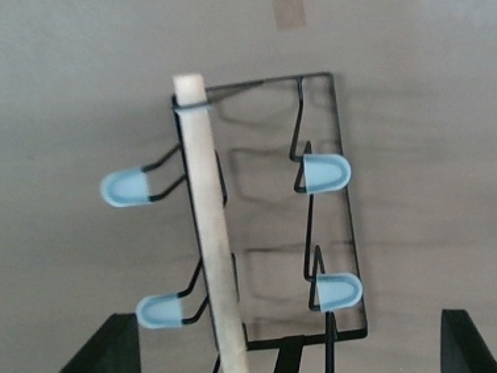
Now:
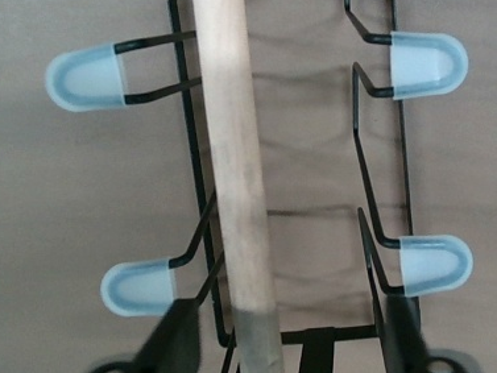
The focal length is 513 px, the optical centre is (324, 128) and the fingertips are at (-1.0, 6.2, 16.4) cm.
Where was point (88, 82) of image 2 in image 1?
[127, 189]
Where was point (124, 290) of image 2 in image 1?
[150, 312]
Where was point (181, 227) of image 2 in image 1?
[185, 262]
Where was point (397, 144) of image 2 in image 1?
[343, 196]
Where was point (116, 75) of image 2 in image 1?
[144, 184]
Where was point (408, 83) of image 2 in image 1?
[315, 184]
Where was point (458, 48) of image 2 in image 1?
[344, 163]
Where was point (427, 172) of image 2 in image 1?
[367, 216]
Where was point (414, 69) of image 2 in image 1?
[318, 175]
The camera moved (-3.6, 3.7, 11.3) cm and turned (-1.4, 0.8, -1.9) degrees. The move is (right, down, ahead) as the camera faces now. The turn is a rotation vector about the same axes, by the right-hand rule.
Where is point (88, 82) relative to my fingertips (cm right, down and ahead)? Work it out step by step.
In image 1: (127, 189)
Lens distortion: small
Corrected for the turn = (127, 189) rotated by (1.4, -0.8, 1.9) degrees = (118, 170)
Parallax in y = 170 − 82 = 88 px
Pixels from centre = 170 − 128 = 42 px
Depth = (focal length × move down − pixels from centre × move ahead) / parallax = (513 × 3.7 − 42 × 11.3) / 88 = (1898.1 − 474.6) / 88 = 1423.5 / 88 = 16.2 cm
Right of the camera = (x − centre x) × depth / focal length = (88 − 324) × 16.2 / 513 = -7.5 cm
Down from the camera = (y − centre y) × depth / focal length = (82 − 128) × 16.2 / 513 = -1.5 cm
From the fingertips = (right, down, depth) − fingertips = (-7.5, -1.5, 16.2) − (-1.0, 6.2, 16.4) = (-6.5, -7.7, -0.2) cm
Would the fingertips close on that exact spot? no
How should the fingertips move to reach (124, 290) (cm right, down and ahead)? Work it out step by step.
In image 1: (150, 312)
Lens distortion: small
Corrected for the turn = (150, 312) rotated by (1.4, -0.8, 1.9) degrees = (138, 293)
Parallax in x = 138 − 124 = 14 px
Pixels from centre = 138 − 324 = -186 px
Depth = (focal length × move right − pixels from centre × move ahead) / parallax = (513 × (-3.6) − (-186) × 11.3) / 14 = (-1846.8 − (-2101.8)) / 14 = 255 / 14 = 18.2 cm
Right of the camera = (x − centre x) × depth / focal length = (124 − 324) × 18.2 / 513 = -7.1 cm
Down from the camera = (y − centre y) × depth / focal length = (290 − 128) × 18.2 / 513 = 5.7 cm
From the fingertips = (right, down, depth) − fingertips = (-7.1, 5.7, 18.2) − (-1.0, 6.2, 16.4) = (-6.1, -0.5, 1.8) cm
Would the fingertips close on that exact spot? no
